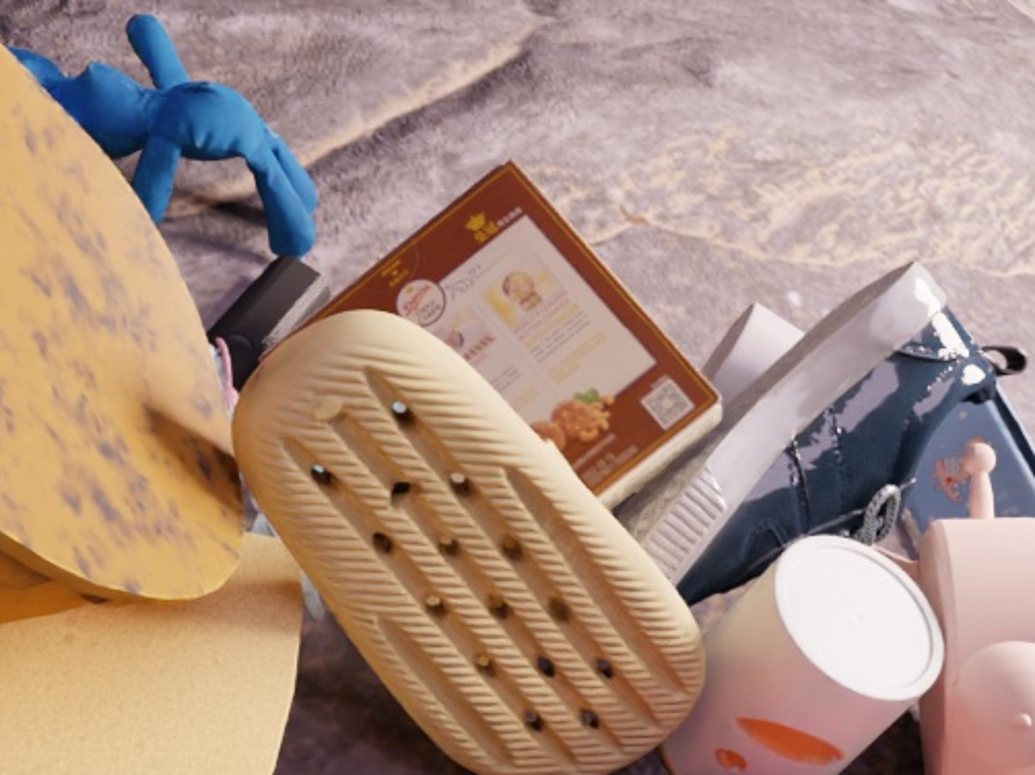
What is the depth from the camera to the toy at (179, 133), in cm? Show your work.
Opposite edges: (12, 49), (312, 248)
Physical size parallel to the image plane ≈ 16.5 cm
Size in the image = √((312 - 12)² + (248 - 49)²) = 360 px
Focal length ≈ 1890 px
Depth = focal length × physical size / size in the image = 1890 × 16.5 / 360 = 86.6 cm
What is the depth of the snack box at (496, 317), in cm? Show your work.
Opposite edges: (408, 237), (633, 494)
Physical size parallel to the image plane ≈ 14.8 cm
Size in the image = √((633 - 408)² + (494 - 237)²) = 342 px
Depth = focal length × physical size / size in the image = 1890 × 14.8 / 342 = 81.8 cm
